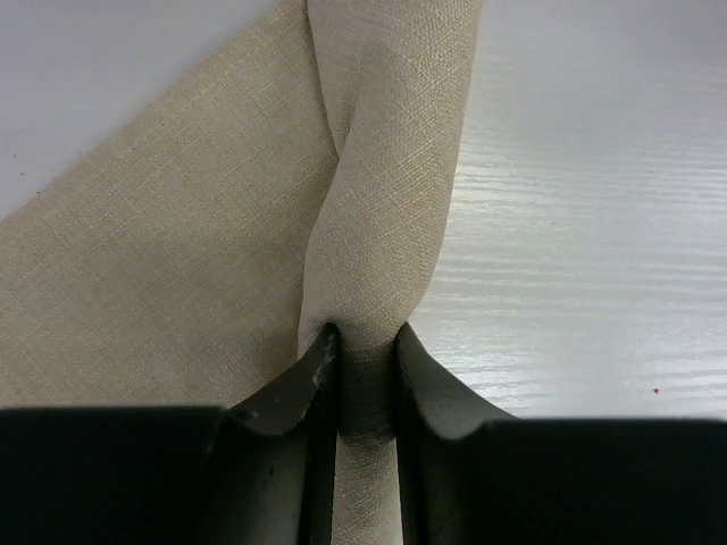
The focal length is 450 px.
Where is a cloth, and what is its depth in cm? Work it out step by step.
Pixel: (268, 204)
Opposite edges: (17, 212), (430, 275)
Span in the image = √((430 - 17)² + (275 - 212)²) = 418 px
Actual span ≈ 13.6 cm
Depth = focal length × actual span / span in the image = 450 × 13.6 / 418 = 14.6 cm
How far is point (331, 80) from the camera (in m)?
0.142
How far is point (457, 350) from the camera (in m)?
0.163
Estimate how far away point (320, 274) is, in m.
0.132
